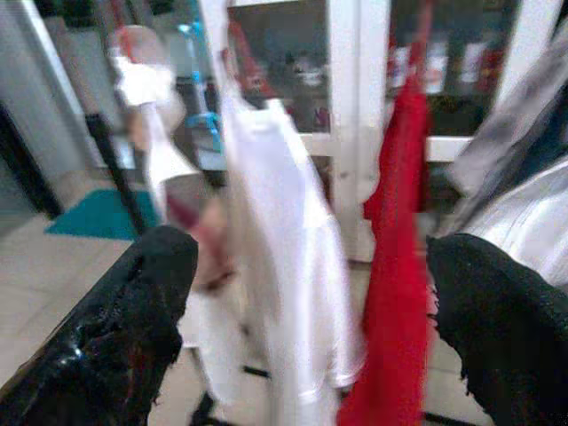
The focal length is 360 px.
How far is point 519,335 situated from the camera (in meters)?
0.067

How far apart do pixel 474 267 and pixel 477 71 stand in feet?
3.062

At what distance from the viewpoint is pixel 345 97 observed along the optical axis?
2.974 ft

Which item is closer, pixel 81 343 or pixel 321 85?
pixel 81 343

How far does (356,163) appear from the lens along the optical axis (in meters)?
1.008

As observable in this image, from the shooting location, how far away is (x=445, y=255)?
0.092m

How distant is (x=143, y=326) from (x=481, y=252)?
74 millimetres

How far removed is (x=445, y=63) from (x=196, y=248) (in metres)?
0.935

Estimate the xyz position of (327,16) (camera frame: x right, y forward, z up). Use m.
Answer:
(0.096, 0.811, 0.436)

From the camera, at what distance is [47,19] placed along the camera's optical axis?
0.405 m

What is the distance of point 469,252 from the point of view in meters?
0.083

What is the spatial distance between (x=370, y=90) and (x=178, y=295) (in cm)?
87.7

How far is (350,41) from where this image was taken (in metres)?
0.819

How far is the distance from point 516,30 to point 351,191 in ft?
1.753

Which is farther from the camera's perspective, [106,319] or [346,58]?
[346,58]

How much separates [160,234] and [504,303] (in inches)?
3.03

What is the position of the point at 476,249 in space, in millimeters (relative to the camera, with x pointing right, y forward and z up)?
(44, 83, -9)

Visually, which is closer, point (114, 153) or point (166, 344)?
point (166, 344)

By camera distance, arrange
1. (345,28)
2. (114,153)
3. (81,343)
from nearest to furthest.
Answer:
1. (81,343)
2. (114,153)
3. (345,28)

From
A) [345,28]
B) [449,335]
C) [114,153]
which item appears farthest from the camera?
[345,28]

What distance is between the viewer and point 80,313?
63mm

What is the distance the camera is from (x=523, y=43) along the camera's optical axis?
764 millimetres

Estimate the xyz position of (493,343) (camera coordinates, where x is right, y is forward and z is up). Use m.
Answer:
(0.043, 0.074, -0.027)
